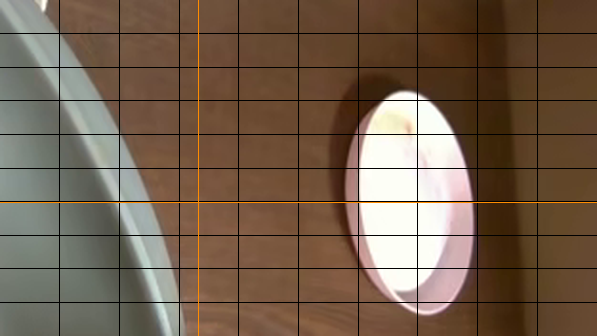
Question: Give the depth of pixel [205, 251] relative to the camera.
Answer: 38.0 cm

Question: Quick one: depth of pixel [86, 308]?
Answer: 11.0 cm

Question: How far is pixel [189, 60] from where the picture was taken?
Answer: 39.0 cm

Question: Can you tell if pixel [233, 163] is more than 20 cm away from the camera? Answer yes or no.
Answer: yes

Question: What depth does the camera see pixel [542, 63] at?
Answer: 77.8 cm

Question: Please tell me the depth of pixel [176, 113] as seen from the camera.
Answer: 37.6 cm

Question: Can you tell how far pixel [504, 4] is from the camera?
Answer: 81.9 cm

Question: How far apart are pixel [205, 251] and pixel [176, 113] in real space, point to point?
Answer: 8.7 cm

